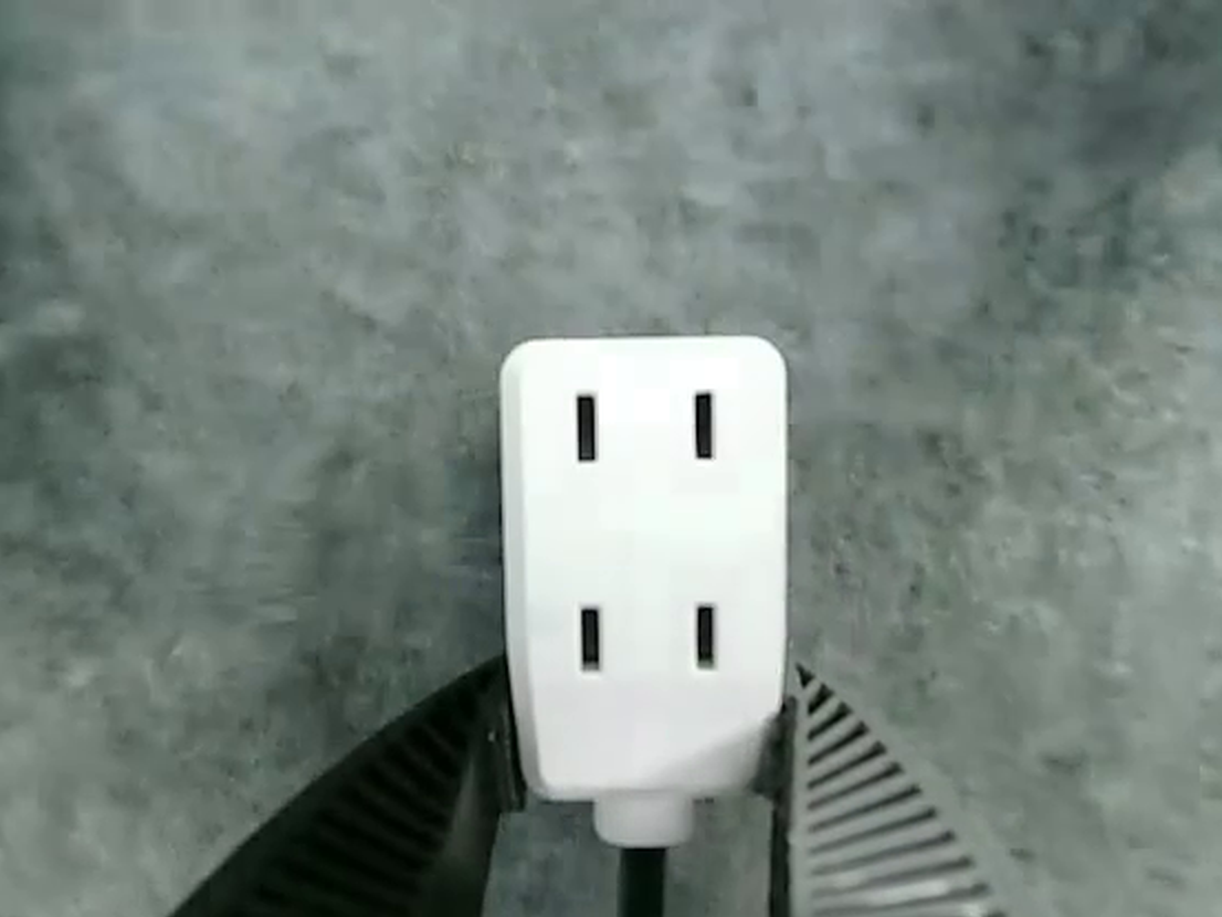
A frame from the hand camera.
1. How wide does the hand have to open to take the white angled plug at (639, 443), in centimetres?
about 3.1 centimetres
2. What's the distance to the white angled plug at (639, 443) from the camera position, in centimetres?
about 10.8 centimetres
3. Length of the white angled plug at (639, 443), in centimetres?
about 6.0 centimetres
